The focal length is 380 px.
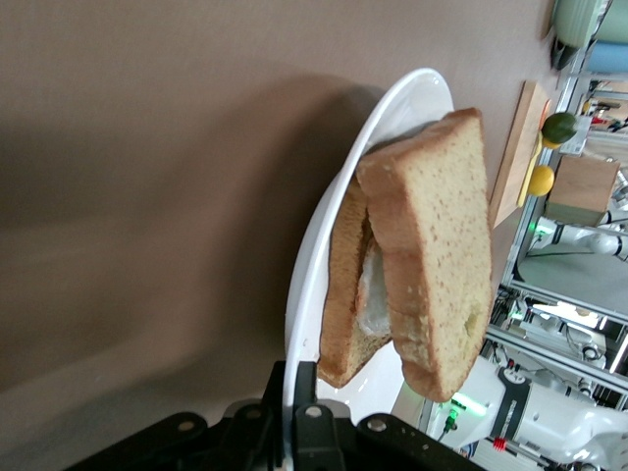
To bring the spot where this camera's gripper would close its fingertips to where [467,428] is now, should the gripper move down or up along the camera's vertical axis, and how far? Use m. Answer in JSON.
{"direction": "down", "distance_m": 0.278}

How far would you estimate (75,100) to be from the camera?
8.7cm

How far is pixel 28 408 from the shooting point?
9.9 cm

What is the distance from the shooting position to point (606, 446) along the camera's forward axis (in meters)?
0.625

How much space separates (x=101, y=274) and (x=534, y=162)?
0.942 meters

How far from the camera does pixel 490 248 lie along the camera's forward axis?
21.6 centimetres

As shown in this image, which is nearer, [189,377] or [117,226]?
[117,226]

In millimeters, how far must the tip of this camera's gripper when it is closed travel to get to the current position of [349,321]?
36

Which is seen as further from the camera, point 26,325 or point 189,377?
point 189,377

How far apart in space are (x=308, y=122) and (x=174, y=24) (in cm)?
7.0

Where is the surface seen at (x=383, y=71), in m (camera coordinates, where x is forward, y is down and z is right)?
(0.203, -0.091, 0.035)

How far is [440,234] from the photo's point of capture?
6.30 inches

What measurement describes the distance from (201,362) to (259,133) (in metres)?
0.091

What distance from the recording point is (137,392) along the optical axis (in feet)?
0.417

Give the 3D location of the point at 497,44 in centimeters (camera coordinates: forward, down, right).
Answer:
(38.1, -19.8, 18.3)

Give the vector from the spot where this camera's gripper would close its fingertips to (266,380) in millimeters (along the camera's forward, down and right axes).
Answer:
(29, 9, -16)

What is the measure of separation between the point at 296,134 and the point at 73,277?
0.097 metres

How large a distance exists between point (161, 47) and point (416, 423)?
0.679 metres

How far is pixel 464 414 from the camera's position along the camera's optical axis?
68.9 cm

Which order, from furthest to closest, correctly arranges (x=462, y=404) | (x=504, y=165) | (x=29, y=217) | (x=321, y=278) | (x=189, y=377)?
(x=462, y=404) → (x=504, y=165) → (x=321, y=278) → (x=189, y=377) → (x=29, y=217)

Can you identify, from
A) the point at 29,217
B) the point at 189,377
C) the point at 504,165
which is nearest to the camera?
the point at 29,217

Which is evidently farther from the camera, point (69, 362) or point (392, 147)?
point (392, 147)

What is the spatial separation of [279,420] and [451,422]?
2.257ft

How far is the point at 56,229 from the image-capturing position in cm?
9.2

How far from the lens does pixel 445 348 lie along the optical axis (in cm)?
17.4

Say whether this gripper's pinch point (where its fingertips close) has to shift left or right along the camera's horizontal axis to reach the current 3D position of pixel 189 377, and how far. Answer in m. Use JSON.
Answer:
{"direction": "left", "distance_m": 0.039}

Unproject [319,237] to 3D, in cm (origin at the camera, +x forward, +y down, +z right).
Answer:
(12.8, -0.1, 0.1)
